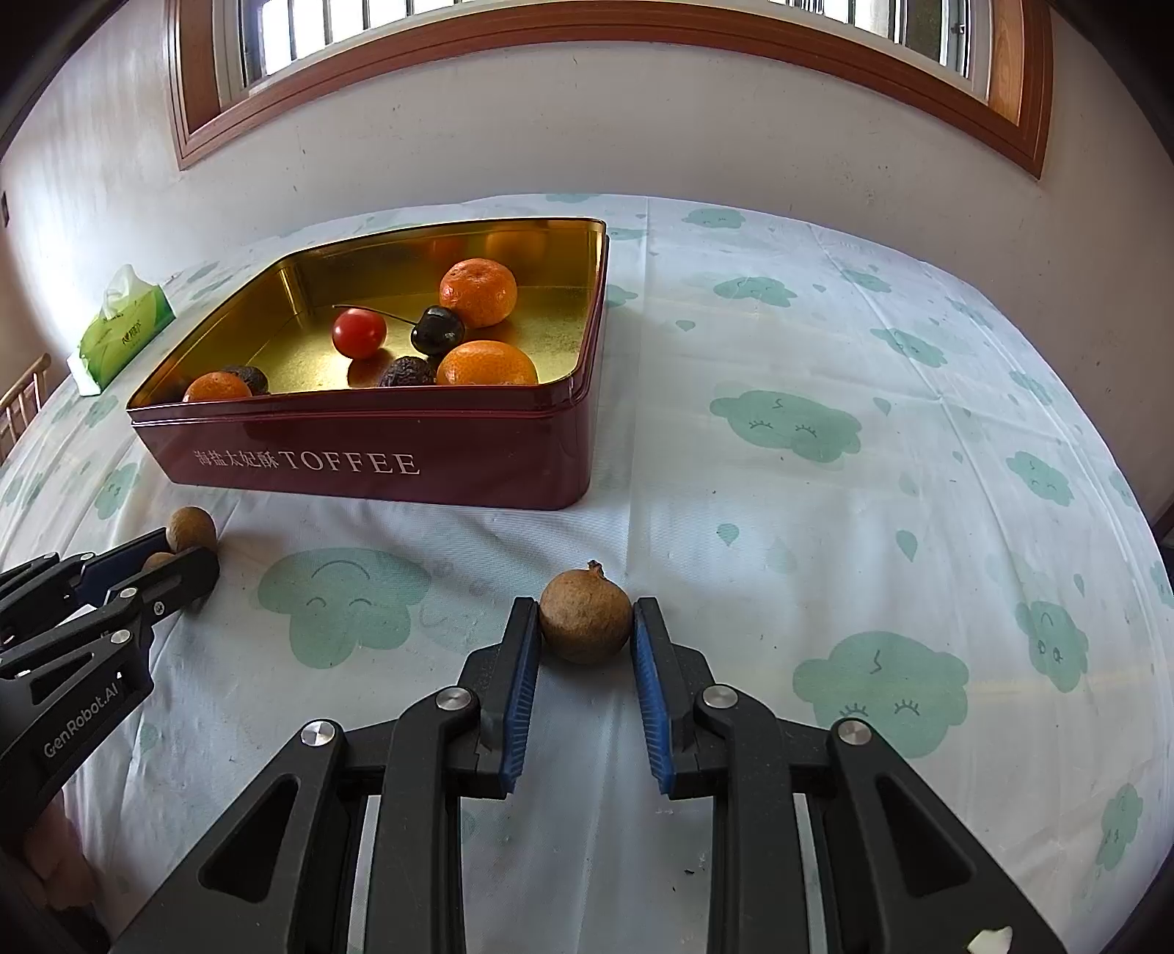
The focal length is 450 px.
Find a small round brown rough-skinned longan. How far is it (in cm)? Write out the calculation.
Location: (585, 614)
Edges: (557, 575), (610, 655)
Apparent size = sqrt((610 - 557)**2 + (655 - 575)**2) = 96 px
Real size ~ 2.5 cm
Depth = focal length * real size / apparent size = 450 * 2.5 / 96 = 11.7 cm
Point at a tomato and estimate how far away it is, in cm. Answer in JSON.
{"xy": [360, 329], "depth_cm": 20.6}
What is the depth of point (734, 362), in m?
0.214
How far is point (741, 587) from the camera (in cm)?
13.5
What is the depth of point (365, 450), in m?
0.139
